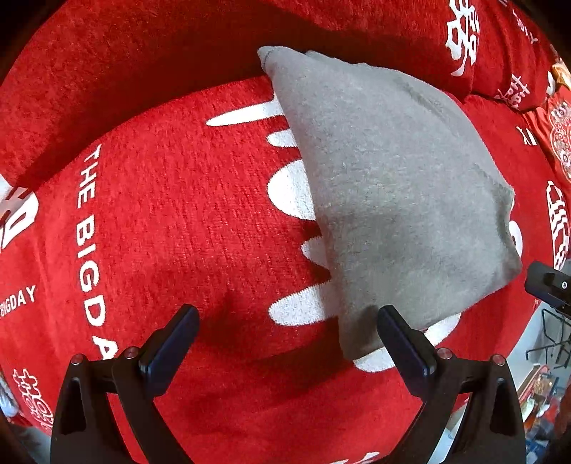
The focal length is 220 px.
**Give the depth of the point at (170, 256) relative to the camera.**
about 16.1 centimeters

**If I'm looking through this camera, how far away is the point at (210, 240)?**
about 16.5 centimeters

**What's the z-distance of the point at (340, 97) from the camera?**
about 13.3 centimeters

